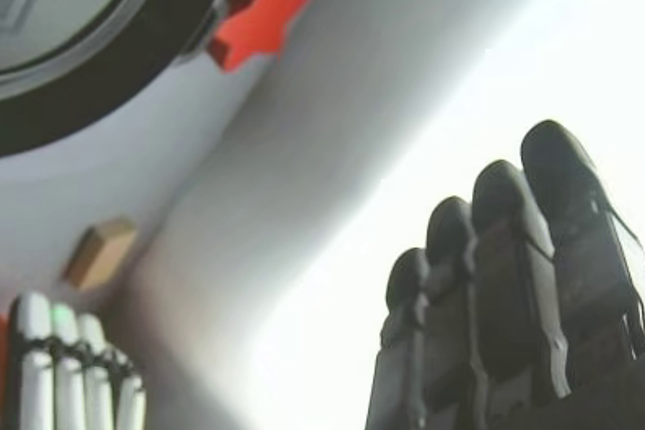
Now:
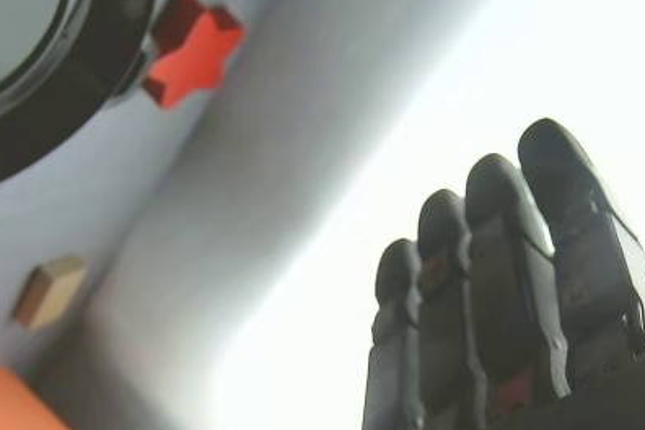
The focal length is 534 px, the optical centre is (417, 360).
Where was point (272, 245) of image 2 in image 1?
[320, 216]
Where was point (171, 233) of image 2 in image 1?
[220, 200]
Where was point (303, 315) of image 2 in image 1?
[346, 287]
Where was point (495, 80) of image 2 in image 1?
[558, 54]
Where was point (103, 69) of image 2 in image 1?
[175, 25]
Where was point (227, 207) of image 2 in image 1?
[277, 176]
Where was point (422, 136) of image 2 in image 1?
[479, 109]
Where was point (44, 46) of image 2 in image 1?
out of view
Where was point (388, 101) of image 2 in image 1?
[446, 73]
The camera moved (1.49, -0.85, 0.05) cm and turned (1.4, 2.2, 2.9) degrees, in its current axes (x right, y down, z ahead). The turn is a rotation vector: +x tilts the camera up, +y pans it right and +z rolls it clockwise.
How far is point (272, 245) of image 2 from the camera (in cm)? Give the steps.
Match in image 1: (320, 216)
Lens distortion: small
Without the rotation = (320, 216) rotated by (-1.4, -2.2, -2.9) degrees = (292, 234)
Disparity in x = 292 − 272 = 20 px
Pixels from centre = 292 − 417 = -125 px
Depth = (focal length × move right − pixels from centre × move ahead) / disparity = (534 × 1.49 − (-125) × 0.05) / 20 = (795.66 − (-6.25)) / 20 = 801.91 / 20 = 40.1 cm
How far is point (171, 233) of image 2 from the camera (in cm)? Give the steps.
Match in image 1: (220, 200)
Lens distortion: small
Without the rotation = (220, 200) rotated by (-1.4, -2.2, -2.9) degrees = (190, 223)
Disparity in x = 190 − 171 = 19 px
Pixels from centre = 190 − 417 = -227 px
Depth = (focal length × move right − pixels from centre × move ahead) / disparity = (534 × 1.49 − (-227) × 0.05) / 19 = (795.66 − (-11.35)) / 19 = 807.01 / 19 = 42.5 cm
